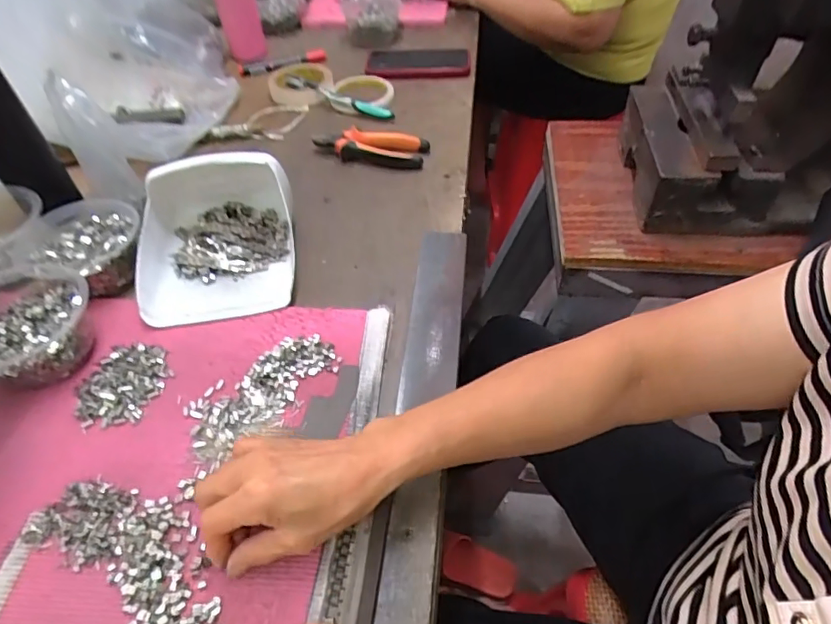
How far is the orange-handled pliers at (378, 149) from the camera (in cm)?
68.2
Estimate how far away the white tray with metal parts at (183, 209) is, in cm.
53.2
